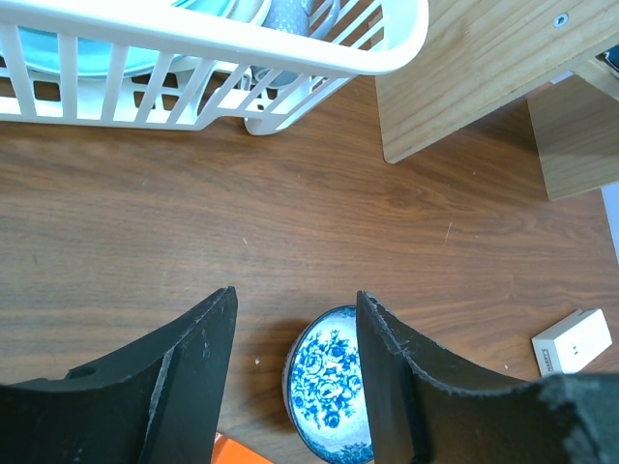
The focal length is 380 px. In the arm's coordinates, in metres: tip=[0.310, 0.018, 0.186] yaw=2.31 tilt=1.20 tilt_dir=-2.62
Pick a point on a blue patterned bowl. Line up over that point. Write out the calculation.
Blue patterned bowl: pixel (321, 381)
Going straight down, the gripper lands at: (188, 323)
Offset right in the image ≈ 0.118 m
Offset up in the image ≈ -0.046 m
Image right, in the arm's axes = (cos(yaw), sin(yaw)) = (cos(2.31), sin(2.31)) = (-0.674, 0.739)
Image up, in the arm's axes = (-sin(yaw), cos(yaw)) = (-0.739, -0.674)
Move = offset right × image right + offset up × image up = 0.118 × (-0.674, 0.739) + (-0.046) × (-0.739, -0.674) = (-0.046, 0.118) m
Goal = tip + move = (0.310, 0.018) + (-0.046, 0.118) = (0.264, 0.136) m
Distance to move = √((-0.046)² + 0.118²) = 0.127 m
Lined up to begin with (within 0.02 m)? 0.127 ≥ 0.02, so no
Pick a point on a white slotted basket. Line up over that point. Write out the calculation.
White slotted basket: pixel (181, 106)
Going straight down, the gripper lands at: (188, 323)
Offset right in the image ≈ -0.036 m
Offset up in the image ≈ 0.141 m
Image right, in the arm's axes = (cos(yaw), sin(yaw)) = (cos(2.31), sin(2.31)) = (-0.674, 0.739)
Image up, in the arm's axes = (-sin(yaw), cos(yaw)) = (-0.739, -0.674)
Move = offset right × image right + offset up × image up = -0.036 × (-0.674, 0.739) + 0.141 × (-0.739, -0.674) = (-0.080, -0.122) m
Goal = tip + move = (0.310, 0.018) + (-0.080, -0.122) = (0.230, -0.104) m
Distance to move = √((-0.080)² + (-0.122)²) = 0.146 m
Lined up to begin with (within 0.02 m)? 0.146 ≥ 0.02, so no
